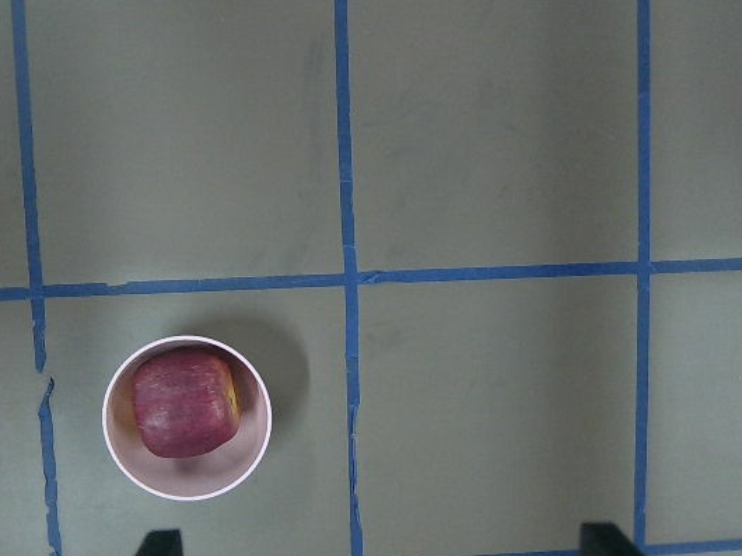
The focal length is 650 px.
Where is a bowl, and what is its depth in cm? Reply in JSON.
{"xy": [188, 479], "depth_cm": 48.3}
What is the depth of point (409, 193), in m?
0.507
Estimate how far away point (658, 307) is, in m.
0.523
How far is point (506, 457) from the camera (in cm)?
52.9
